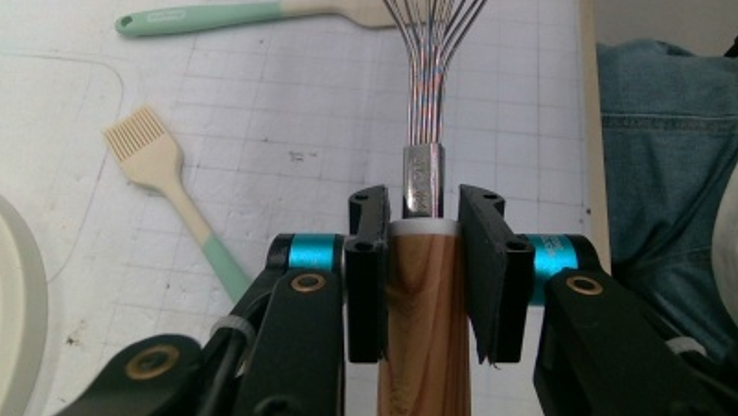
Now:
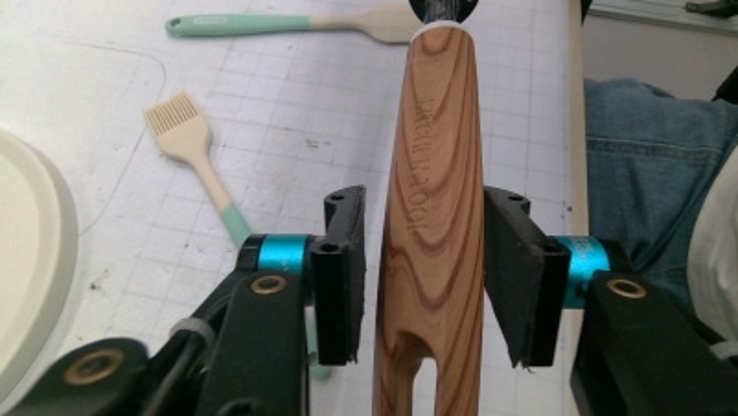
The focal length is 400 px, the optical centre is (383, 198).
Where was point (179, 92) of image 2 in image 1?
[140, 106]
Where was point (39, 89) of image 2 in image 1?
out of view
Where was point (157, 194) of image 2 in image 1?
[129, 228]
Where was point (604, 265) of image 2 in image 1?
on the gripper
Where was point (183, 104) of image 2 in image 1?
[145, 120]
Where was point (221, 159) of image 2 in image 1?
[196, 182]
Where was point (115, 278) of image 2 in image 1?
[93, 330]
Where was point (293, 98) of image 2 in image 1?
[270, 103]
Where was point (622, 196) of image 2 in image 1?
[639, 175]
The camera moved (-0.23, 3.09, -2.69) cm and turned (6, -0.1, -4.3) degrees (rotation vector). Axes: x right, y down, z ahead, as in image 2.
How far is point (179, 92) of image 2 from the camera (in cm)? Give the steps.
Same point in image 1: (140, 106)
Lens distortion: small
With the camera's turn undone = (140, 106) rotated by (-6, 0.1, 4.3) degrees = (152, 132)
Disparity in y = 132 - 92 = 40 px
Pixels from centre = 132 - 198 = -66 px
Depth = (focal length * move down - pixels from centre * move ahead) / disparity = (400 * 3.09 - (-66) * (-2.69)) / 40 = (1236 - 177.54) / 40 = 1058.46 / 40 = 26.5 cm
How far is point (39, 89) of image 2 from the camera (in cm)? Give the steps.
Same point in image 1: out of view, so can't triangulate
Depth ~ 27.1 cm
